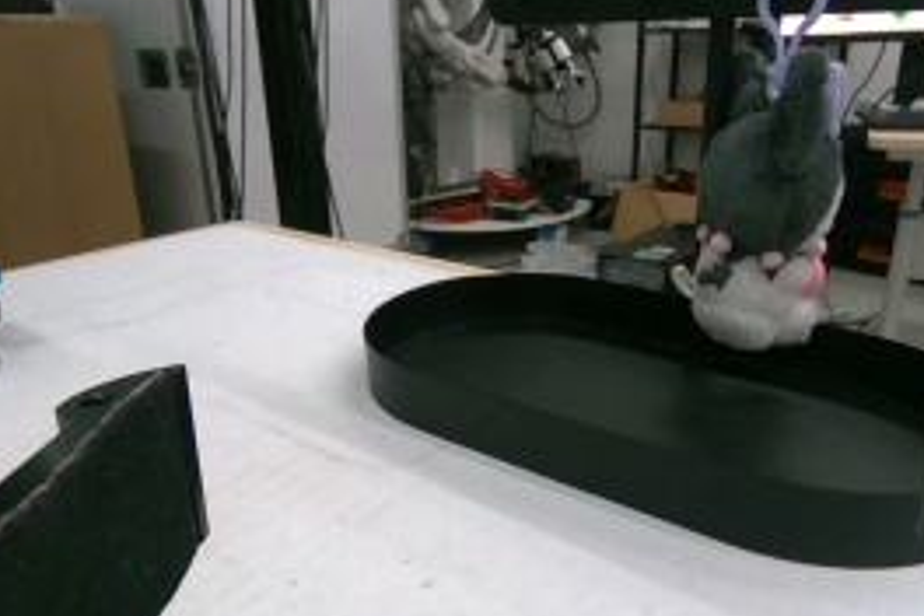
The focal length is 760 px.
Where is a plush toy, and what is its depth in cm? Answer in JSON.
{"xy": [771, 162], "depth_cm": 30.7}
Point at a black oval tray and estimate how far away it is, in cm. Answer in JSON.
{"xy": [558, 372], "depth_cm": 40.0}
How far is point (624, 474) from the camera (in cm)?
28.0
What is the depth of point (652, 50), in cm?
324.8
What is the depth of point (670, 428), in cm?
34.3
